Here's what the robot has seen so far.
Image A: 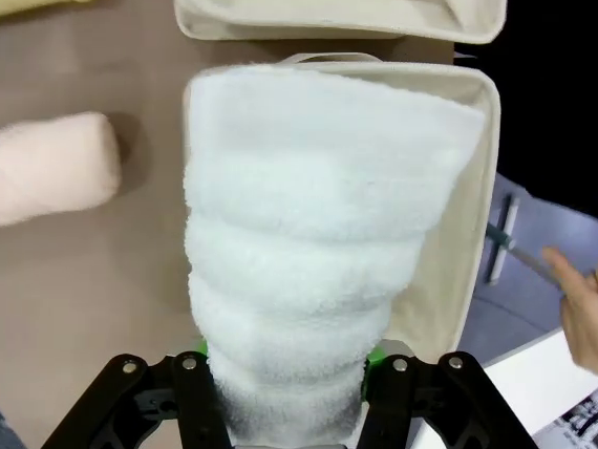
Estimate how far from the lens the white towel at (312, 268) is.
3.3 inches
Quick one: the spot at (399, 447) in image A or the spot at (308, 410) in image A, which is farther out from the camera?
the spot at (308, 410) in image A
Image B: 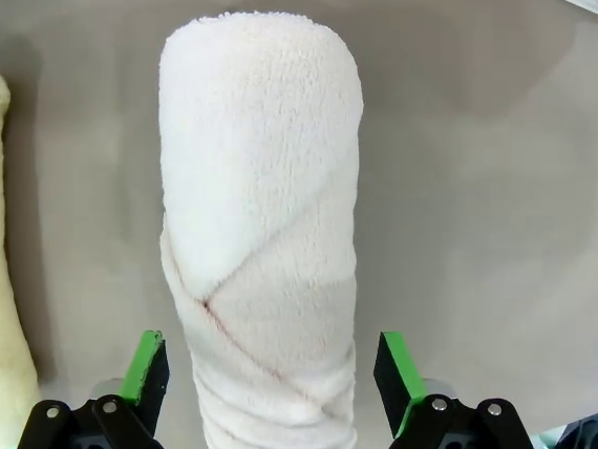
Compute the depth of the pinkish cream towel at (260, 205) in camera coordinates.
4.5 inches
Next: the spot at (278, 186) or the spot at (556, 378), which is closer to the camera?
the spot at (278, 186)
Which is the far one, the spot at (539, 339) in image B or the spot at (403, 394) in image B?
the spot at (539, 339) in image B
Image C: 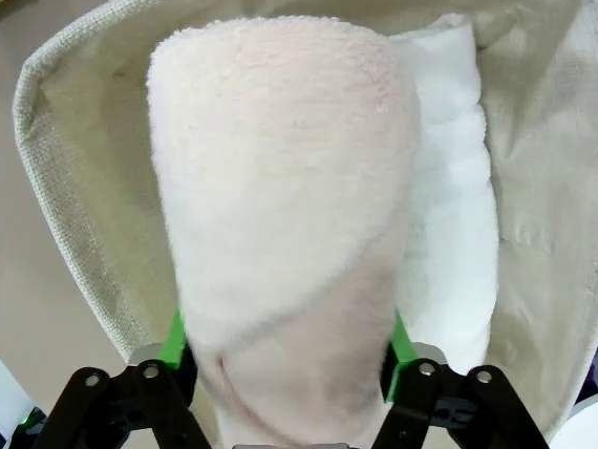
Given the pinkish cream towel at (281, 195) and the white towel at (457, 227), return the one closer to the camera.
the pinkish cream towel
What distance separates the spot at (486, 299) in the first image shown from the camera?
68.0 inches
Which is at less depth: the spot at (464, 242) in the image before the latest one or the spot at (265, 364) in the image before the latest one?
the spot at (265, 364) in the image before the latest one
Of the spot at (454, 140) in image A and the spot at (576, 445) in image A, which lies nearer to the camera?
the spot at (454, 140) in image A
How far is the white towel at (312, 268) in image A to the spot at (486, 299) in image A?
75.8 inches
